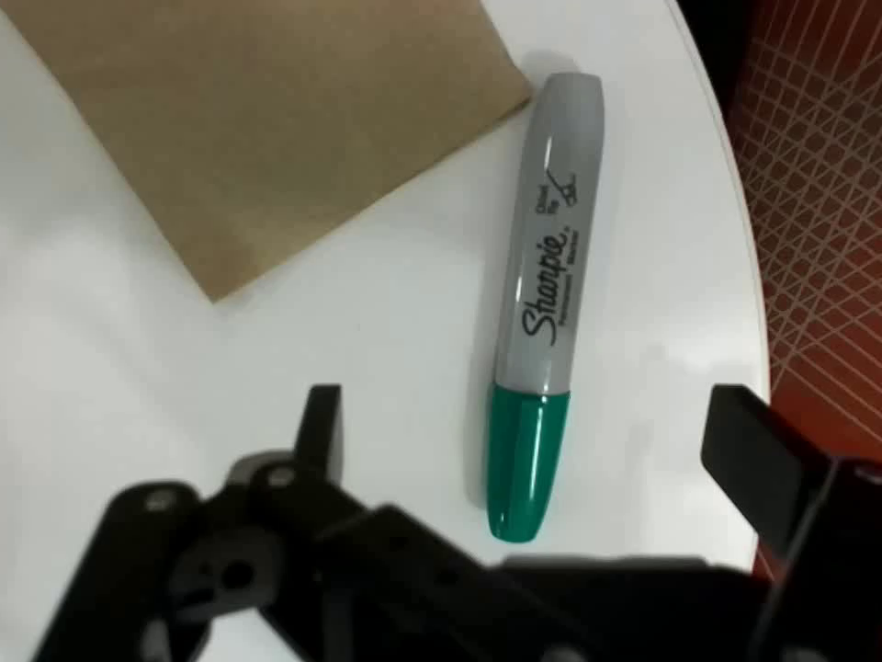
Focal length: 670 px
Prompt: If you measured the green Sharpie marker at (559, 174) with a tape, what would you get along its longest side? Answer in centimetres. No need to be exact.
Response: My estimate is 14 cm.

